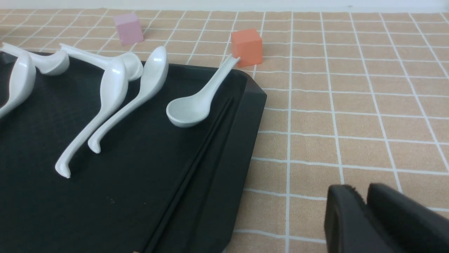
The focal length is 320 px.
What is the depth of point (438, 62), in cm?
41.8
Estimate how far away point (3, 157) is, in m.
0.337
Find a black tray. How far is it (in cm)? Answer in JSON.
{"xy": [242, 140], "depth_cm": 29.0}
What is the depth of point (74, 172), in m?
0.316
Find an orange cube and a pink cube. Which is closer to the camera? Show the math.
Orange cube: pixel (247, 46), depth ≈ 41.7 cm
Pink cube: pixel (127, 28), depth ≈ 49.2 cm
Compare the depths: 41.7 < 49.2
Answer: orange cube
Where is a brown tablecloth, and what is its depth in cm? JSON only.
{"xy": [351, 116], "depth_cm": 35.1}
